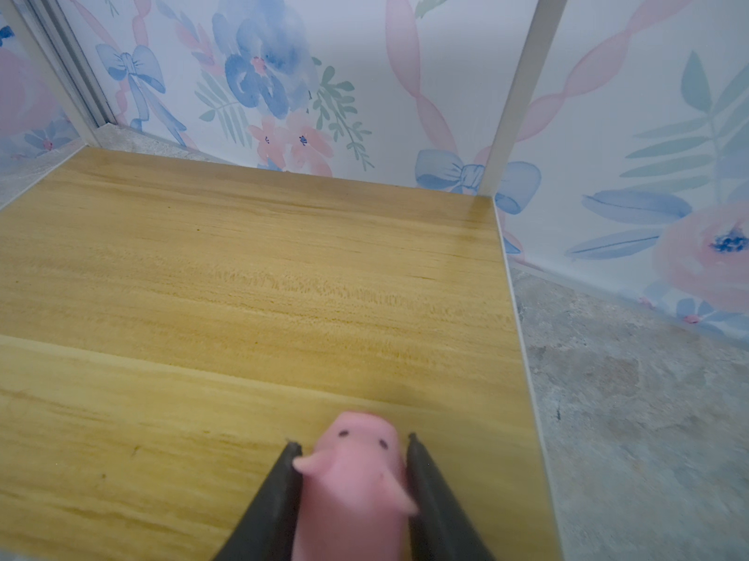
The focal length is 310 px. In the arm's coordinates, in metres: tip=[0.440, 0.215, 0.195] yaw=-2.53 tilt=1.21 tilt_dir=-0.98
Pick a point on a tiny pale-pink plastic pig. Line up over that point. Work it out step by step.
Tiny pale-pink plastic pig: pixel (357, 505)
Going straight down, the gripper lands at: (350, 459)
Offset right in the image ≈ 0.001 m
Offset up in the image ≈ -0.014 m
Image right, in the arm's axes = (cos(yaw), sin(yaw)) = (cos(-2.53), sin(-2.53)) = (-0.819, -0.574)
Image up, in the arm's axes = (-sin(yaw), cos(yaw)) = (0.574, -0.819)
Move = offset right × image right + offset up × image up = 0.001 × (-0.819, -0.574) + (-0.014) × (0.574, -0.819) = (-0.009, 0.011) m
Target = tip + move = (0.440, 0.215) + (-0.009, 0.011) = (0.431, 0.226) m
Distance to move = √((-0.009)² + 0.011²) = 0.014 m
Lined up to begin with (within 0.02 m)? 0.014 < 0.02, so yes
